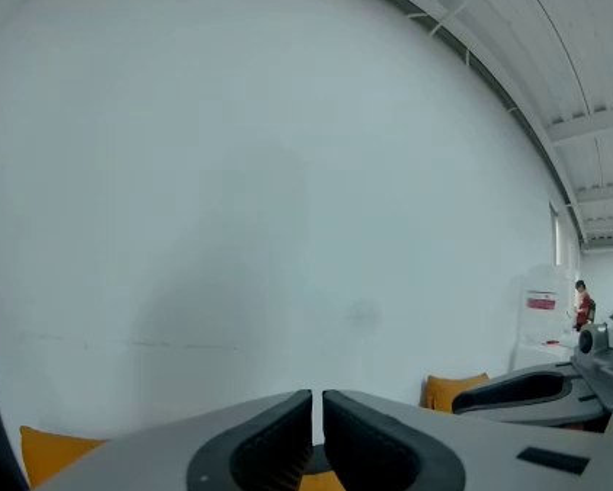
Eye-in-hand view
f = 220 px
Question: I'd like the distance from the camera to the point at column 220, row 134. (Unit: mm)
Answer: About 488 millimetres

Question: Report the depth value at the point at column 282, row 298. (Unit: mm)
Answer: About 483 millimetres

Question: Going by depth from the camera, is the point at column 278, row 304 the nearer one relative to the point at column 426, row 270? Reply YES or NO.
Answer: YES

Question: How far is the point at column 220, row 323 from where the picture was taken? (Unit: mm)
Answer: About 426 millimetres

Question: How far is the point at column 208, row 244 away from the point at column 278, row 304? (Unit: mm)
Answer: About 199 millimetres

